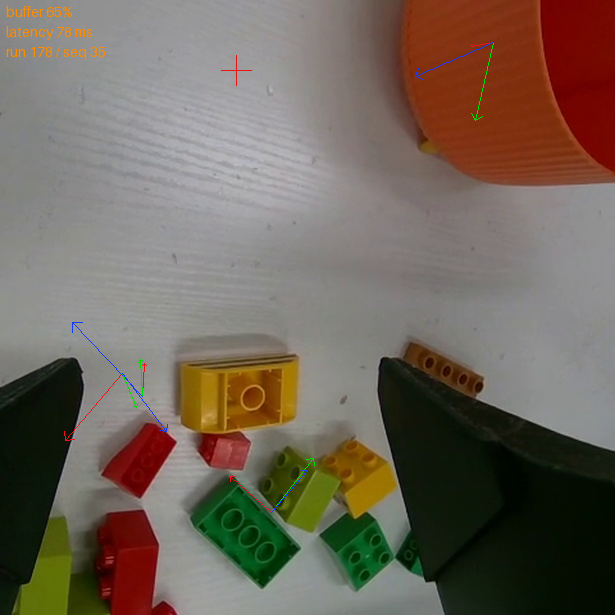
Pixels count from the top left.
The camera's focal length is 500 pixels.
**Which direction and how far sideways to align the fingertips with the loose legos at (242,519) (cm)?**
0.4 centimetres to the right

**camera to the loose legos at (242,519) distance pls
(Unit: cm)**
approximately 26.8 centimetres

